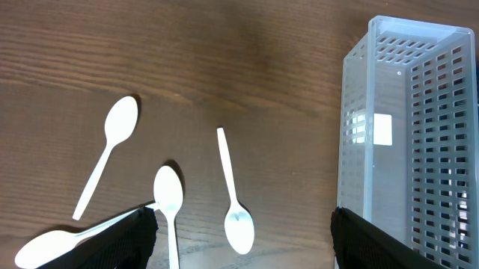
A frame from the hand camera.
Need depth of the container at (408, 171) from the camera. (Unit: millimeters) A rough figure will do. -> 348 mm.
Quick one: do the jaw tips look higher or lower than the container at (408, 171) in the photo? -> Lower.
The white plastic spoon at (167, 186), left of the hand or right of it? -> Left.
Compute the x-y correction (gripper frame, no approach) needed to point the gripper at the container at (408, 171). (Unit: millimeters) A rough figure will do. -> 242 mm right, then 128 mm down.
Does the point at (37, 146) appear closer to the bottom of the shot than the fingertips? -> No.
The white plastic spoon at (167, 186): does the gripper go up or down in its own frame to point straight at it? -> Down.
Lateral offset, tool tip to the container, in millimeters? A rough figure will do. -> 242 mm right.
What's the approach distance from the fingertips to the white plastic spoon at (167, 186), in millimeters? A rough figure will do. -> 180 mm.
